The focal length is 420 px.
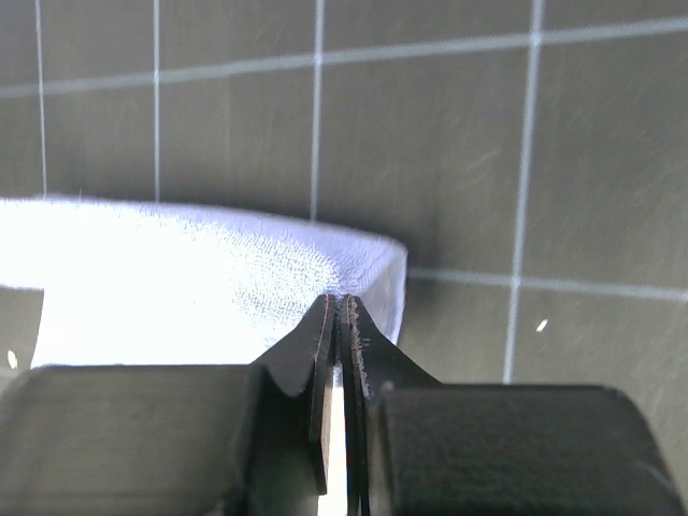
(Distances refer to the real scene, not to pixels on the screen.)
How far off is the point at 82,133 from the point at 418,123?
0.228 meters

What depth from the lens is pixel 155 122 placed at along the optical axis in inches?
10.22

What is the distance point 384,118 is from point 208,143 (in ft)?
0.352

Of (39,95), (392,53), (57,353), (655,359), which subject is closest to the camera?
(655,359)

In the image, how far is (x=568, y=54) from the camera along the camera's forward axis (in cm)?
18.0

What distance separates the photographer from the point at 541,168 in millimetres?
187

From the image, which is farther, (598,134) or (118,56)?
(118,56)

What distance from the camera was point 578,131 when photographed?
18.1 centimetres

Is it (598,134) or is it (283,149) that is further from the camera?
(283,149)

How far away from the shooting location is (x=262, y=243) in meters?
0.166

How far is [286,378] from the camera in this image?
0.249 feet

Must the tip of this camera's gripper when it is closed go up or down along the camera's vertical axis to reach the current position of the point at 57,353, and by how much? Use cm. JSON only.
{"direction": "down", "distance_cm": 4.0}

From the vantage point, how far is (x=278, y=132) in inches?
9.08

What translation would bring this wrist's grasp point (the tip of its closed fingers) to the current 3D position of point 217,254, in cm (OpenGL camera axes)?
(-5.0, 1.9, -2.5)

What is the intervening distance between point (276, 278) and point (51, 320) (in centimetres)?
17.8

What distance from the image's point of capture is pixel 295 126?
0.745ft

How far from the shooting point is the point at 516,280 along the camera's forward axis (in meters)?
0.195

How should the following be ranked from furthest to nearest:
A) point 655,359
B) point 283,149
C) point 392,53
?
point 283,149, point 392,53, point 655,359

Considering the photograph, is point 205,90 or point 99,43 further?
point 99,43

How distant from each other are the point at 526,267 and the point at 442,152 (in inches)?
2.62

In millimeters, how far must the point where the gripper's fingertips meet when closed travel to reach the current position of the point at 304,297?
17

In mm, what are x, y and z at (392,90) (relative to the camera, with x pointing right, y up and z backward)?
(23, 82, -207)

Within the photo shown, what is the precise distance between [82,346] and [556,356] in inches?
10.09

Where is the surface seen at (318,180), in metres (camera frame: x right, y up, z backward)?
(-0.014, 0.041, -0.225)

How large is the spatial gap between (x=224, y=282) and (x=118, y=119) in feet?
0.549

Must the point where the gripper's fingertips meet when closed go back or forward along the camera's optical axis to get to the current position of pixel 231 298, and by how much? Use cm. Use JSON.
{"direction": "forward", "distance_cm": 2.7}

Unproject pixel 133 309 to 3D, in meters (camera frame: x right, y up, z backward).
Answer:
(-0.106, -0.026, -0.210)
